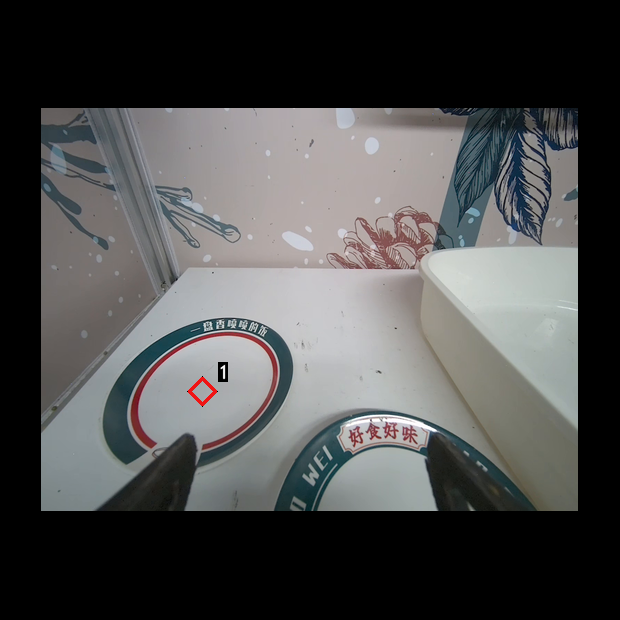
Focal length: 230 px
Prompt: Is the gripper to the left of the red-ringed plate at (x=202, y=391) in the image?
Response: No.

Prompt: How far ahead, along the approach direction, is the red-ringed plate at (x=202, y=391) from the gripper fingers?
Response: Approximately 122 mm.

